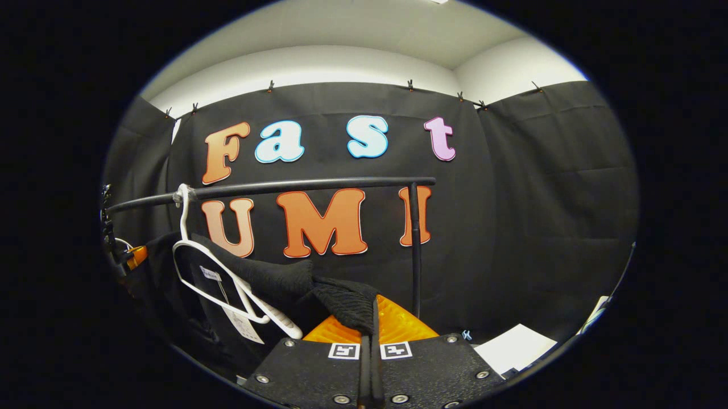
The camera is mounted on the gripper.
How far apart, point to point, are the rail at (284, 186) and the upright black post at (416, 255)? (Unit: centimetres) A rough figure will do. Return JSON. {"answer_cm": 29}
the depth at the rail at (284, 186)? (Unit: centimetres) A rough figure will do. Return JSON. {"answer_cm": 25}
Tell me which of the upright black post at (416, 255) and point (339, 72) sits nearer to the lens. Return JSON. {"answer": "upright black post at (416, 255)"}
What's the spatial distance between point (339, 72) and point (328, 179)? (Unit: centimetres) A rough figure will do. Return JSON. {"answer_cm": 110}
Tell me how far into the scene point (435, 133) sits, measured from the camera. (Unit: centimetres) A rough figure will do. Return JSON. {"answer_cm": 89}
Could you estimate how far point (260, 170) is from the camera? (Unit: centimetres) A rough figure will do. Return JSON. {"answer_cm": 71}
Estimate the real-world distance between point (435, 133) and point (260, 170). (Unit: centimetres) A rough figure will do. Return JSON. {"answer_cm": 94}
